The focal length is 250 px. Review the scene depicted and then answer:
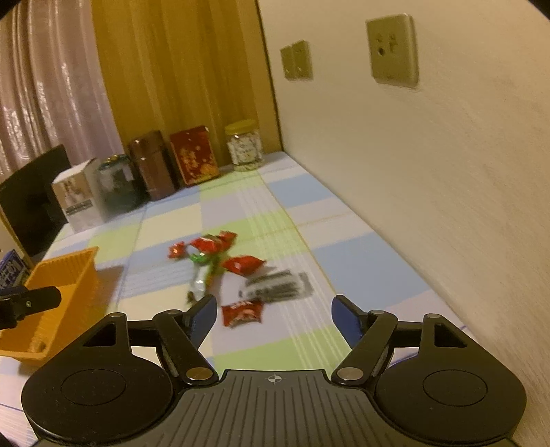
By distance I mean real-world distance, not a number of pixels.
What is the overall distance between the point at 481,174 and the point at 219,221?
477 mm

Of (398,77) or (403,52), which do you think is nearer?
(403,52)

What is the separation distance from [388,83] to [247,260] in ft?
1.047

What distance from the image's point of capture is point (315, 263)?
38.8 centimetres

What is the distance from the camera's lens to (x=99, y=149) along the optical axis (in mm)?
1338

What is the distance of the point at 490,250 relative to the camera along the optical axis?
19.3cm

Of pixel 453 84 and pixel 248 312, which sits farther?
pixel 248 312

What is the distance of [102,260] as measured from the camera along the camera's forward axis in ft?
1.666

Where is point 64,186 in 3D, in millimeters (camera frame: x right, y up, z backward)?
(-616, 152, -559)

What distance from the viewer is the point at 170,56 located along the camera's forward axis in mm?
577

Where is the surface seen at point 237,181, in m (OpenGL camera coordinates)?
(-0.101, 0.155, -0.695)

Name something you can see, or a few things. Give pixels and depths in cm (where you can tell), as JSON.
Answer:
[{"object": "checked tablecloth", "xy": [350, 261], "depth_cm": 37.6}, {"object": "orange tray", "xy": [65, 292]}, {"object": "red snack packet", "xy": [242, 312], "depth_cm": 31.8}]

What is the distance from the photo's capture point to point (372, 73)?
27.9 cm

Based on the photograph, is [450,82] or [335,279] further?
[335,279]

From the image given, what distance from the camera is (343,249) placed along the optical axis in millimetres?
400

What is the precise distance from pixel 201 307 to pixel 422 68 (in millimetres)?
300

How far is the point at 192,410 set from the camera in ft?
0.143

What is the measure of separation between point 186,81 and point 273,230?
54.5 centimetres
